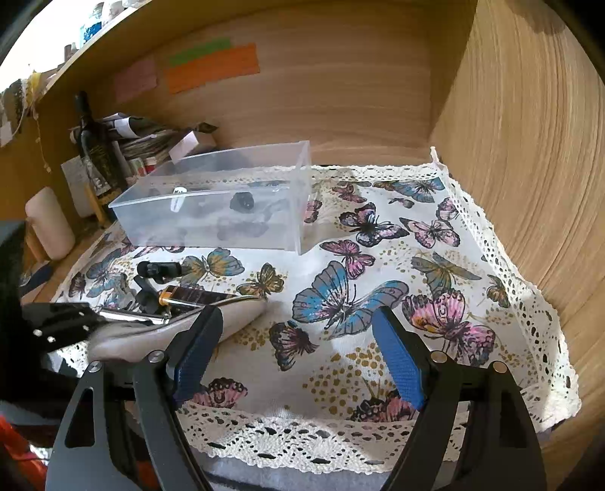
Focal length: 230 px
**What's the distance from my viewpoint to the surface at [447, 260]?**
roughly 8.0 in

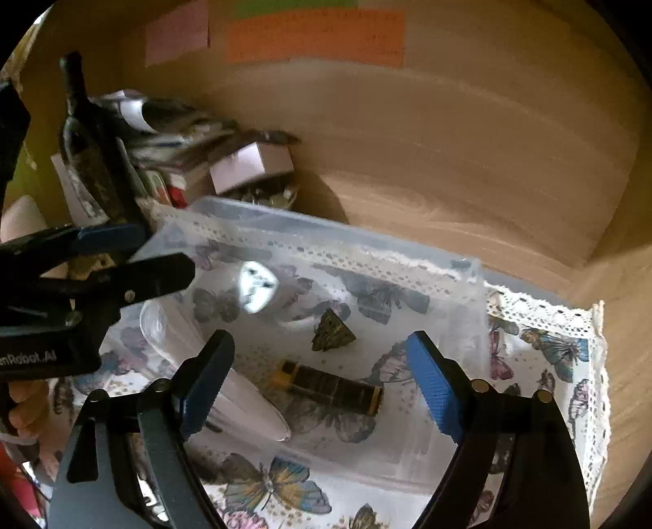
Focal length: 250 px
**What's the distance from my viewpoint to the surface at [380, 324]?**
roughly 8.4 in

